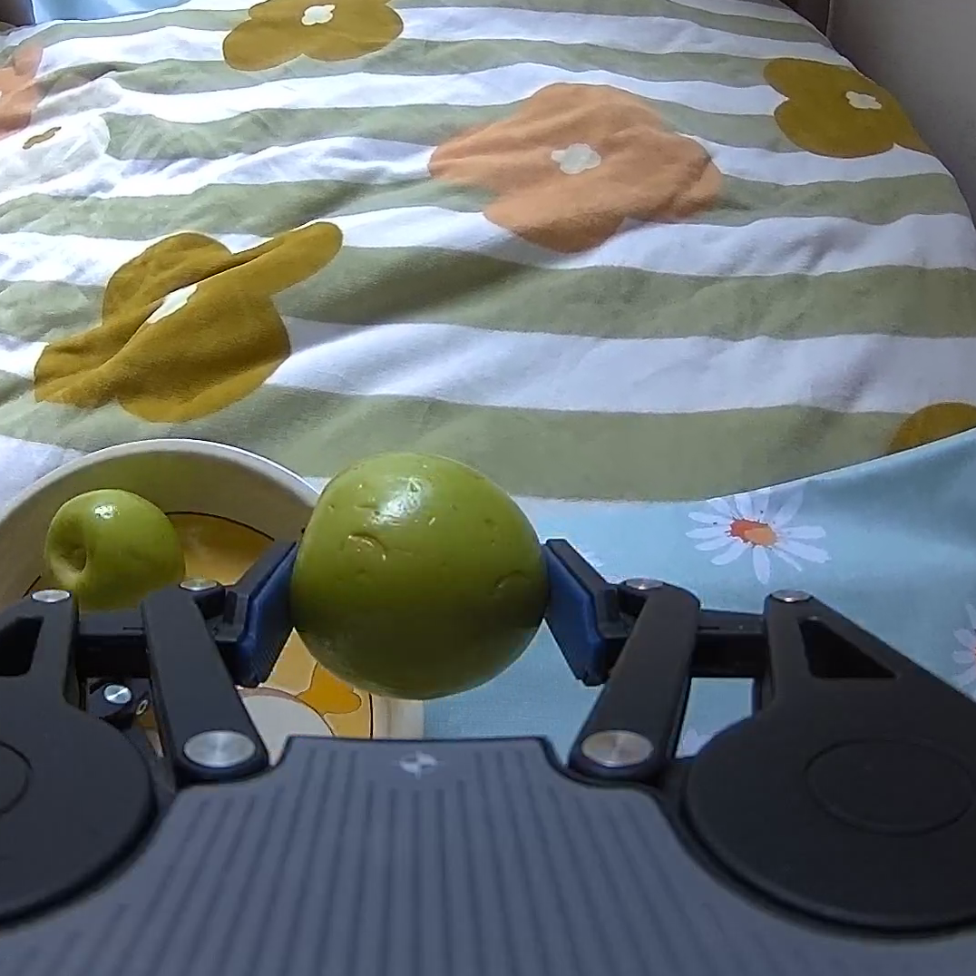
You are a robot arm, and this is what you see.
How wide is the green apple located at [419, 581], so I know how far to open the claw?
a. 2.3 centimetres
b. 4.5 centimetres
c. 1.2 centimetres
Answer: b.
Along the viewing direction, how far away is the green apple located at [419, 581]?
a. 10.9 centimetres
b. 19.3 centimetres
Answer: a.
